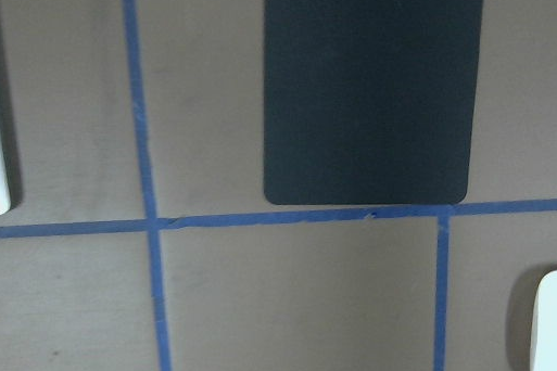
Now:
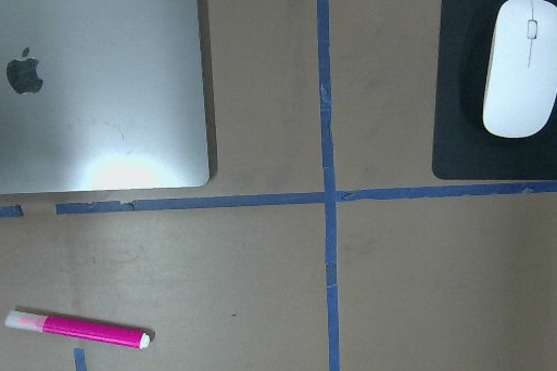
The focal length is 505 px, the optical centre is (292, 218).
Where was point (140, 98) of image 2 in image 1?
out of view
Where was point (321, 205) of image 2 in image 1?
[144, 234]
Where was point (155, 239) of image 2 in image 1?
out of view
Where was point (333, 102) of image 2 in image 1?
[149, 120]
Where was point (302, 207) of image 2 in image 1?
[122, 236]
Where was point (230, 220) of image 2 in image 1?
[43, 251]
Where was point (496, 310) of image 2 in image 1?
[343, 345]
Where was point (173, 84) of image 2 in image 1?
out of view
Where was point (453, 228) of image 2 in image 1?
[291, 257]
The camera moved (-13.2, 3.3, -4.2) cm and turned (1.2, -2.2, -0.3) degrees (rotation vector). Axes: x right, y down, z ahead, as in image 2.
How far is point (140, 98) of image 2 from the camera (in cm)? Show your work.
Same point in image 1: out of view, so can't triangulate
Estimated depth ≈ 43.3 cm
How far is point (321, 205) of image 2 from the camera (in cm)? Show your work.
Same point in image 1: (144, 234)
Lens distortion: small
Without the rotation = (144, 234) rotated by (-1.2, 2.2, 0.3) degrees = (165, 244)
Shift in x = 165 − 321 = -156 px
Pixels from centre = 165 − 292 = -127 px
Depth = (focal length × move right − pixels from centre × move ahead) / shift = (505 × (-13.2) − (-127) × (-4.2)) / (-156) = (-6666 − 533.4) / (-156) = -7199.4 / (-156) = 46.1 cm
